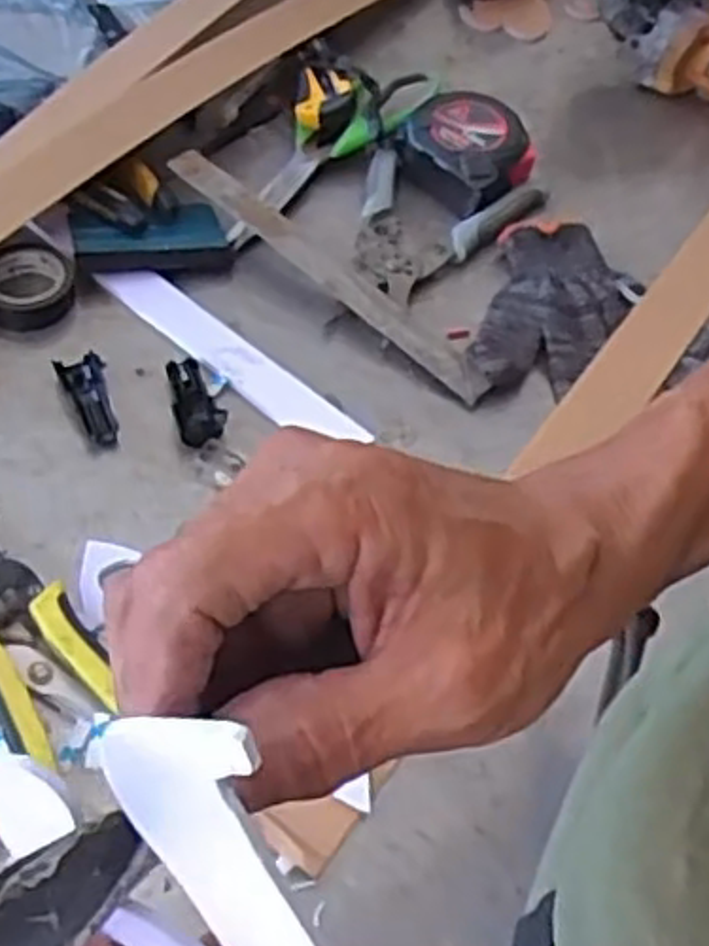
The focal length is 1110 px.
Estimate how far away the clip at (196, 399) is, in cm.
62.2
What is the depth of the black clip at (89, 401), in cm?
62.4
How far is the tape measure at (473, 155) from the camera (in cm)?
75.5
